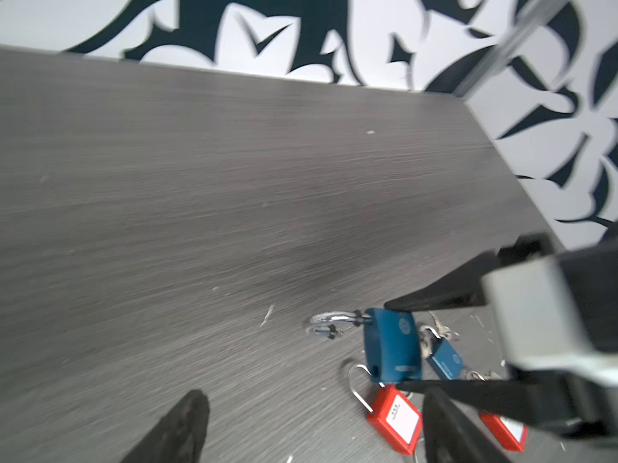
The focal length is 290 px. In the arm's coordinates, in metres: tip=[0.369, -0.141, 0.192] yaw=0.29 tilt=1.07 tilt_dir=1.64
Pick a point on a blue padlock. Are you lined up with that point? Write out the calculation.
Blue padlock: at (390, 331)
Where the gripper would land if it went straight down: (227, 426)
Gap right in the picture ≈ 0.083 m
Gap up in the picture ≈ 0.048 m
Picture right, in the arm's axes = (cos(yaw), sin(yaw)) = (cos(0.29), sin(0.29)) = (0.958, 0.286)
Picture up, in the arm's axes = (-sin(yaw), cos(yaw)) = (-0.286, 0.958)
Move = gap right × picture right + gap up × picture up = 0.083 × (0.958, 0.286) + 0.048 × (-0.286, 0.958) = (0.066, 0.070) m
Goal = tip + move = (0.369, -0.141) + (0.066, 0.070) = (0.435, -0.071) m
Distance to move = √(0.066² + 0.070²) = 0.096 m
Lined up (within 0.02 m)? 0.096 ≥ 0.02, so no
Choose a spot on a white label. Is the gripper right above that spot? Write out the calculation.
White label: at (401, 418)
Where the gripper would land if it went straight down: (227, 426)
Gap right in the picture ≈ 0.162 m
Gap up in the picture ≈ 0.006 m
Picture right, in the arm's axes = (cos(yaw), sin(yaw)) = (cos(0.29), sin(0.29)) = (0.958, 0.286)
Picture up, in the arm's axes = (-sin(yaw), cos(yaw)) = (-0.286, 0.958)
Move = gap right × picture right + gap up × picture up = 0.162 × (0.958, 0.286) + 0.006 × (-0.286, 0.958) = (0.153, 0.052) m
Goal = tip + move = (0.369, -0.141) + (0.153, 0.052) = (0.522, -0.089) m
Distance to move = √(0.153² + 0.052²) = 0.162 m
Lined up (within 0.02 m)? 0.162 ≥ 0.02, so no
